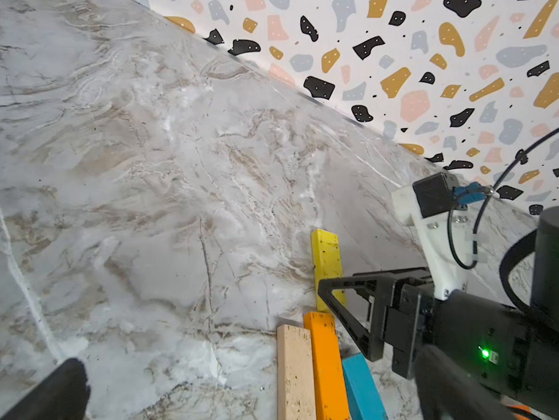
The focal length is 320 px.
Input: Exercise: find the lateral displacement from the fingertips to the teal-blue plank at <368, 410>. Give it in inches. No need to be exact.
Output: 5 inches to the right
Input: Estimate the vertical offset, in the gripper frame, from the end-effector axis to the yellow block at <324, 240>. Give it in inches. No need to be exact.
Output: 5 inches down
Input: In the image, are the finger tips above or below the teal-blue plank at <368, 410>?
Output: Above
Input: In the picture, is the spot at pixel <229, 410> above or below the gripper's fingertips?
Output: Below
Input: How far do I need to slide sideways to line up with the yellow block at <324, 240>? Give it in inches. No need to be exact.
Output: 4 inches to the right
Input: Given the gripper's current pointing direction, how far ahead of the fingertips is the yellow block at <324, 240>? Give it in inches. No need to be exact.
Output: 9 inches
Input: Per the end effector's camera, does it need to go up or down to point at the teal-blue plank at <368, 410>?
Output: Down
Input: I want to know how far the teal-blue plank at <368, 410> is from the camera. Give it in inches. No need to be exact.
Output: 11 inches
